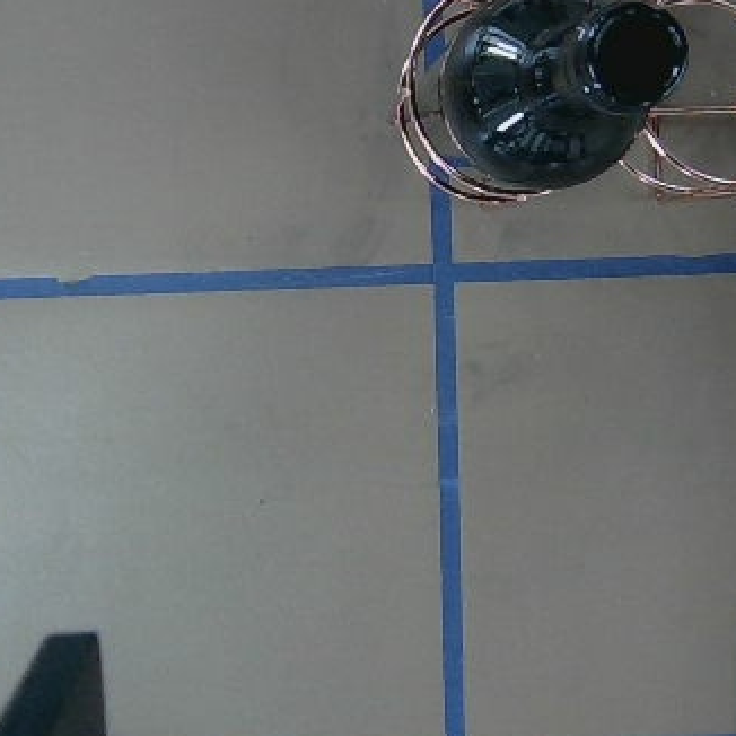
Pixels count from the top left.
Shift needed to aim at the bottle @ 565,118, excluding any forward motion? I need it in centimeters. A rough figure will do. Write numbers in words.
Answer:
right by six centimetres, up by eight centimetres
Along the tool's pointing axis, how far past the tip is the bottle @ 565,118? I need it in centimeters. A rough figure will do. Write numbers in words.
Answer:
eighteen centimetres
